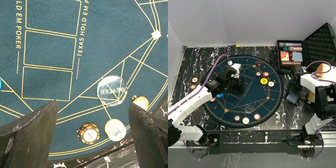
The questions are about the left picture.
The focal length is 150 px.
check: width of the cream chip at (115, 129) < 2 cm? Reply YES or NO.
NO.

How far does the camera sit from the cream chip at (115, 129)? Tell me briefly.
From the lens, the cream chip at (115, 129) is about 31.7 cm away.

